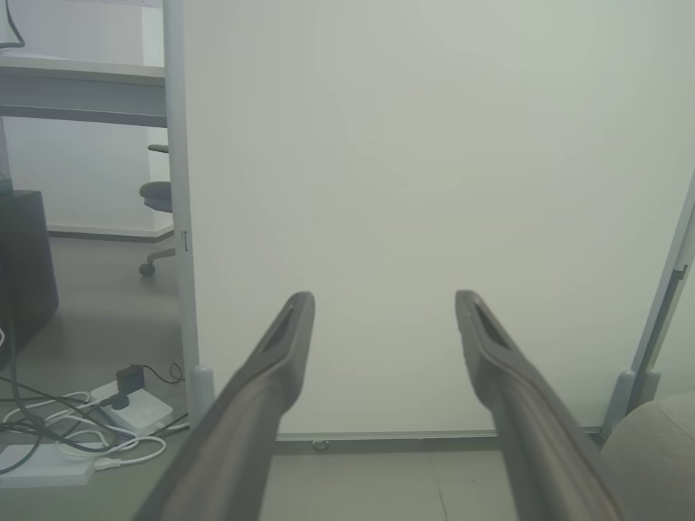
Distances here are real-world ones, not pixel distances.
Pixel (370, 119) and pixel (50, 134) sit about 2.86m from each other.
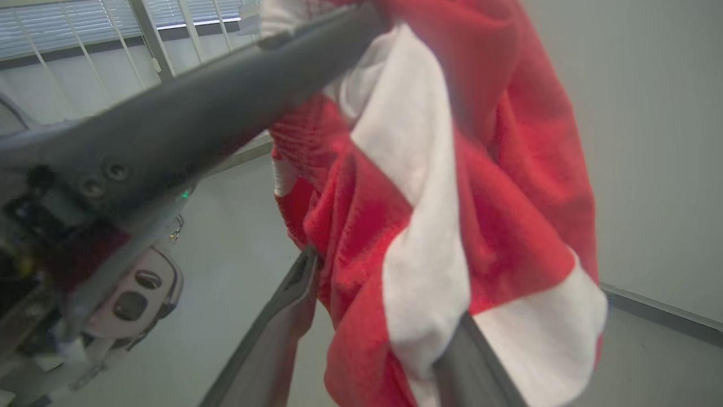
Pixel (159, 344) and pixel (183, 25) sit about 2.13m from each other.
